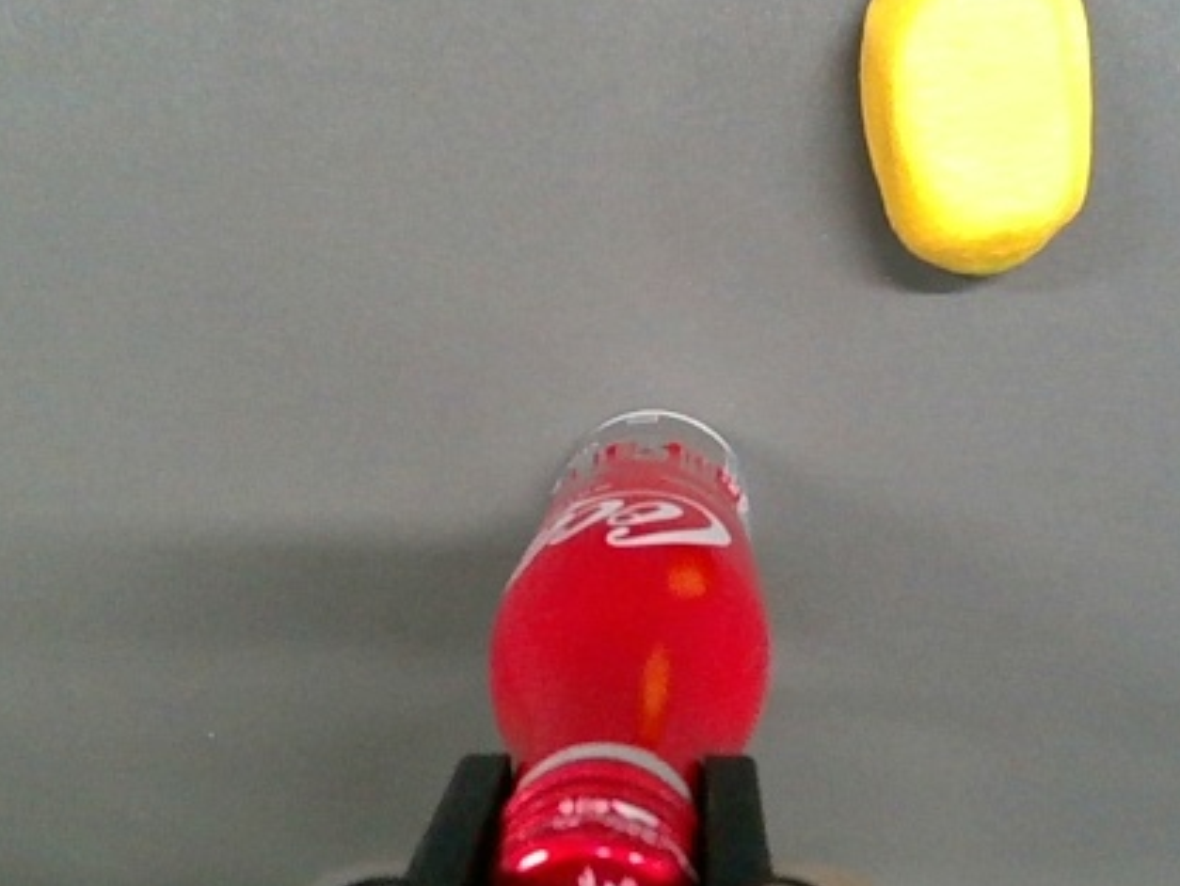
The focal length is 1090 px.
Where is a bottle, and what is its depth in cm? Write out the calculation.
Location: (630, 641)
Endpoints: (498, 716), (755, 723)
Span in pixels = √((755 − 498)² + (723 − 716)²) = 257 px
True span ≈ 4.1 cm
Depth = focal length × true span / span in pixels = 1090 × 4.1 / 257 = 17.4 cm
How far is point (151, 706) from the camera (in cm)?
32.4
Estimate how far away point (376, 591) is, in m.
0.313
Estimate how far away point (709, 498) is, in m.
0.222
